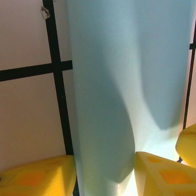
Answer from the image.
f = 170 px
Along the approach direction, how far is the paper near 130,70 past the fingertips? about 2.1 cm
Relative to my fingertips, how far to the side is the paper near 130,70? right 1.5 cm
